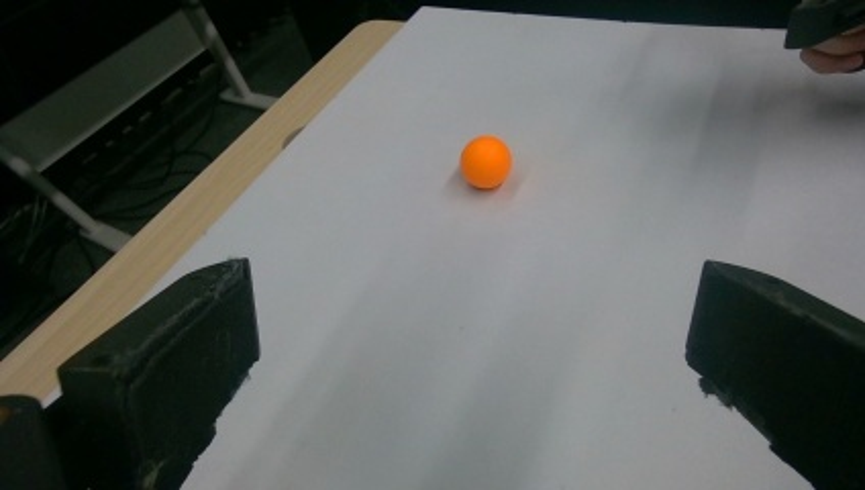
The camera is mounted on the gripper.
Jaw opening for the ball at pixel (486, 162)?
4.1 cm
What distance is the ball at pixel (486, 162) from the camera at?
33.3 cm
